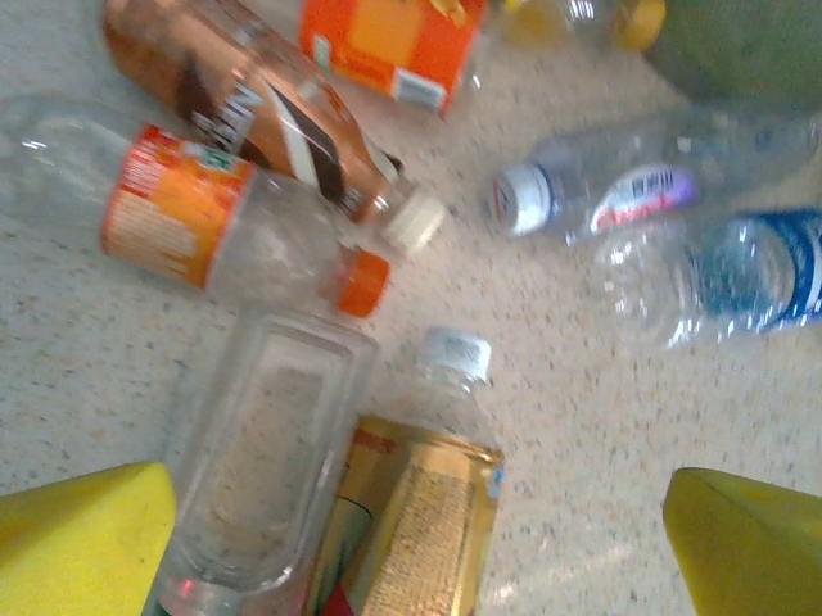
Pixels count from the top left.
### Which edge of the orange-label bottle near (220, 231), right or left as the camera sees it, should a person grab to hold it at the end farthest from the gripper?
Left

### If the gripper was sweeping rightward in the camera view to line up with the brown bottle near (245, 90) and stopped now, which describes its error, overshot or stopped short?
Overshot

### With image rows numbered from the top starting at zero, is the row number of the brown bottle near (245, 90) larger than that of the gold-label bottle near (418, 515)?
No

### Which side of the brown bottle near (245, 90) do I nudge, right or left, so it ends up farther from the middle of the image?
Right

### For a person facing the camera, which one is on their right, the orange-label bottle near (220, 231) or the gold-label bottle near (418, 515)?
The orange-label bottle

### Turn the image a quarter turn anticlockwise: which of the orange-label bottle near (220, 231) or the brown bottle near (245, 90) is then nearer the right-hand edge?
The orange-label bottle

